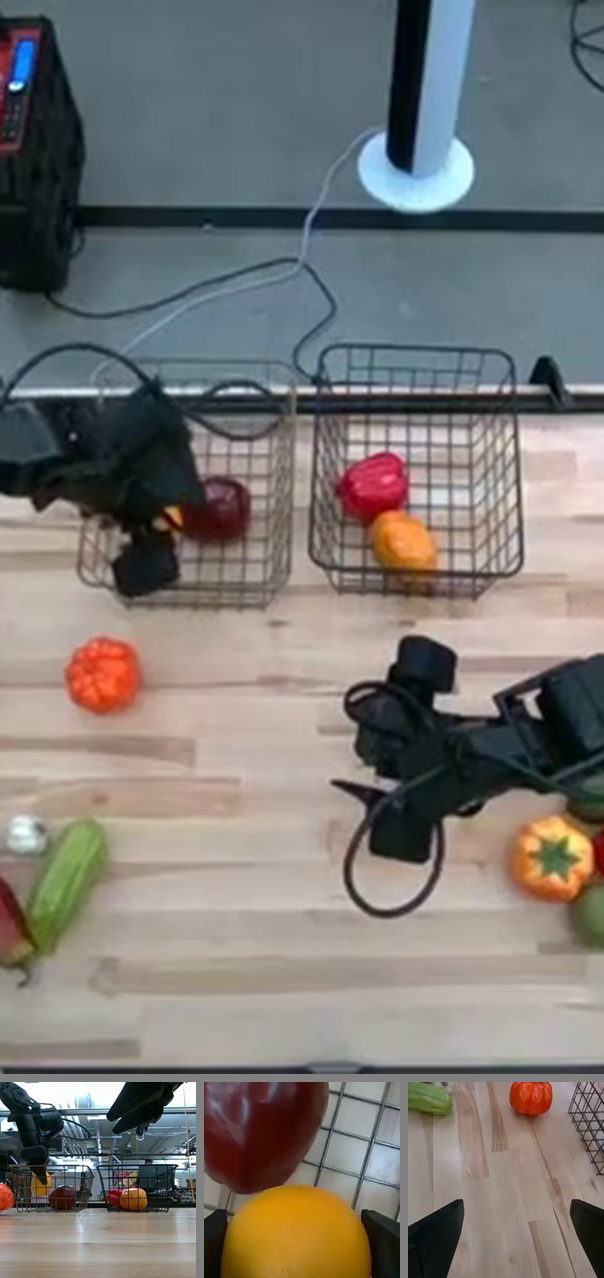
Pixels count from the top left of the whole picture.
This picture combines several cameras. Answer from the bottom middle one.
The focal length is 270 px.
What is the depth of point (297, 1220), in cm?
8.0
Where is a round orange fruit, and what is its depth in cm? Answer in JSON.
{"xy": [295, 1255], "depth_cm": 7.5}
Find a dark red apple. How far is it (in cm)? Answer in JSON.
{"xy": [255, 1105], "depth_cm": 12.1}
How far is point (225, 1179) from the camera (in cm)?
13.9
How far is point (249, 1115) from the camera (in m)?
0.122
